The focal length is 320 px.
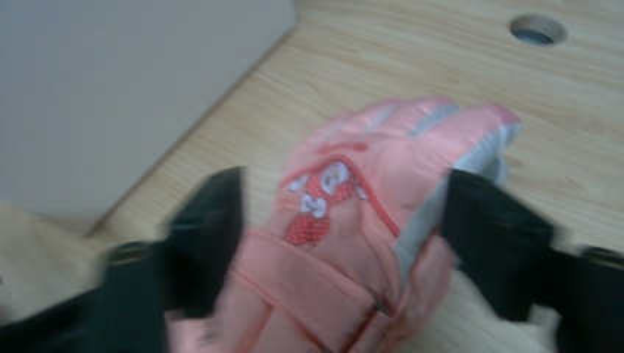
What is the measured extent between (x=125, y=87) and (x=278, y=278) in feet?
0.566

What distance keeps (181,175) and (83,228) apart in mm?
76

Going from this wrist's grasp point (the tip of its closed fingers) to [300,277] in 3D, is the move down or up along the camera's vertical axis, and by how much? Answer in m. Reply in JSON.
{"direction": "down", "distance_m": 0.030}

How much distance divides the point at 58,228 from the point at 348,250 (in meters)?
0.233

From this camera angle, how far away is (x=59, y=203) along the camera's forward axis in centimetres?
20.4

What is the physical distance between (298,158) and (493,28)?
272mm

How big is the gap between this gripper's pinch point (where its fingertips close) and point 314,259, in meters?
0.027

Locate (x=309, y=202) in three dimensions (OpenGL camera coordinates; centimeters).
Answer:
(-0.1, -1.2, -14.6)

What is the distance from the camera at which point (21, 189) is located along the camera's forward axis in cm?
18.2

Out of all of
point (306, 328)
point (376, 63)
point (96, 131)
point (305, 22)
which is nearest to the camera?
point (306, 328)

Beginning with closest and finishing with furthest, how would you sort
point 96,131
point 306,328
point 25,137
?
point 306,328 < point 25,137 < point 96,131

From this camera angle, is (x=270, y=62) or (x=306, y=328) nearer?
(x=306, y=328)

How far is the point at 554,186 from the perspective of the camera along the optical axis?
0.221m

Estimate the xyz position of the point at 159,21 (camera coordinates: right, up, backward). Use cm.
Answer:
(-10.0, 10.2, -20.8)

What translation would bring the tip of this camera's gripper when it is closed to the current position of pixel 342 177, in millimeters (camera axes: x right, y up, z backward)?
(5, 6, -31)

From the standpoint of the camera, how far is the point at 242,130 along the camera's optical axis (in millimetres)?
273

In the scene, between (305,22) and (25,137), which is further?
(305,22)

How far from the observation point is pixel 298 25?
34.4 cm

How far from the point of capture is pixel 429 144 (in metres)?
0.140

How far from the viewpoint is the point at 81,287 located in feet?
0.695

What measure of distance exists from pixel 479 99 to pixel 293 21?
7.80 inches

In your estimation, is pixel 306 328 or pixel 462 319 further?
pixel 462 319

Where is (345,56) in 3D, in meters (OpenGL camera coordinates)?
(0.033, 0.117, -0.311)

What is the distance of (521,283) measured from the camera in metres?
0.065

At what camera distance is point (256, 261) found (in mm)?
115

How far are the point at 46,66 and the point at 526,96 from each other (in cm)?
33.4

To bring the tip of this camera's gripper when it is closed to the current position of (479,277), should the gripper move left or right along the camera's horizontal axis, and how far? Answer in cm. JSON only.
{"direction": "right", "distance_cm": 3.0}
